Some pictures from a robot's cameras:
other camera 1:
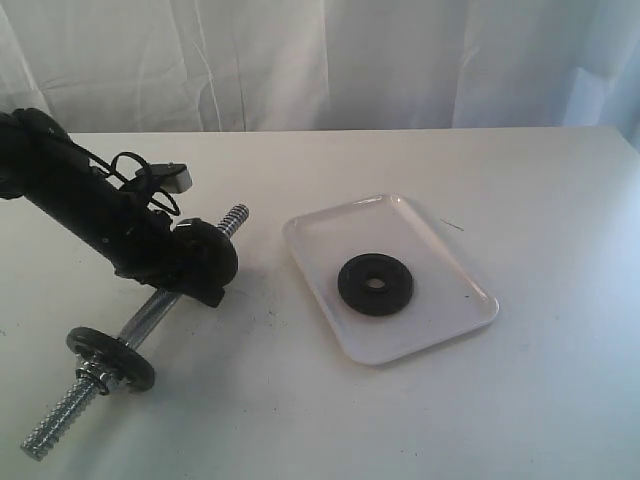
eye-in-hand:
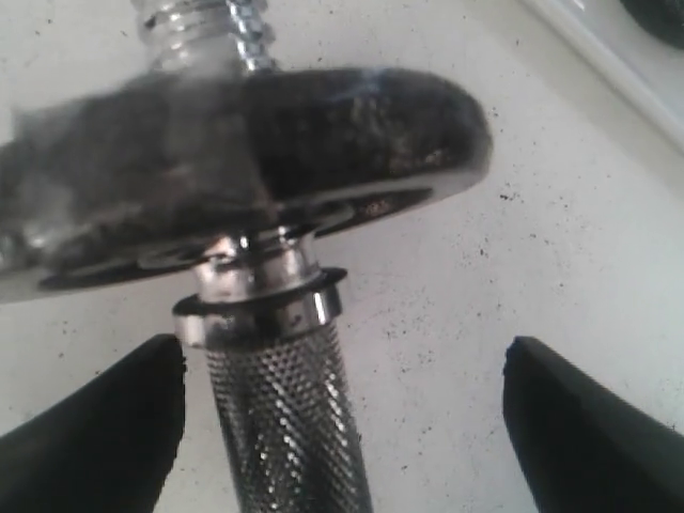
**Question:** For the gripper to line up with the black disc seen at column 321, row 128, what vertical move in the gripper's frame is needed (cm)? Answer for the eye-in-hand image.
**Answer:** Up by 6.3 centimeters.

